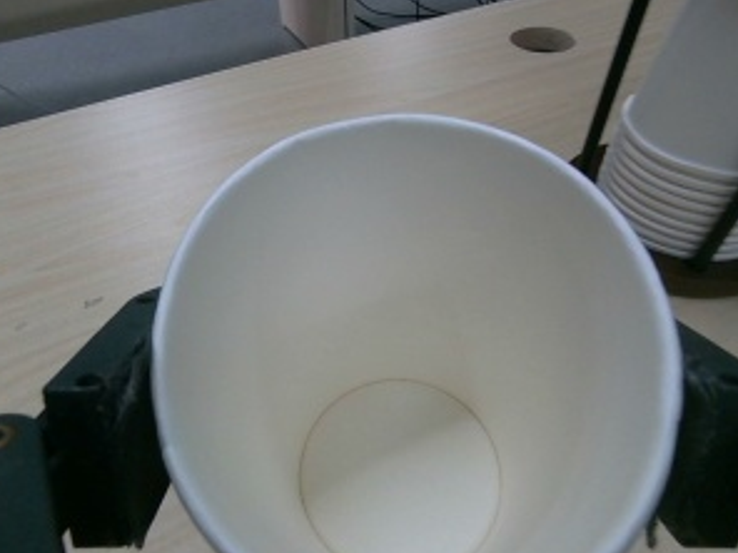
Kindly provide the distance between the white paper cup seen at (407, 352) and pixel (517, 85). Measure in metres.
approximately 0.305 m
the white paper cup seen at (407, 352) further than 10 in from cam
no
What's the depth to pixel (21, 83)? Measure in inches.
approximately 71.9 in
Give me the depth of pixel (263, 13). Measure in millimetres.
approximately 2234 mm
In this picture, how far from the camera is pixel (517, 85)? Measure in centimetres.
approximately 38.4 cm
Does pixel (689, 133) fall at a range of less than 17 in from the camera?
yes
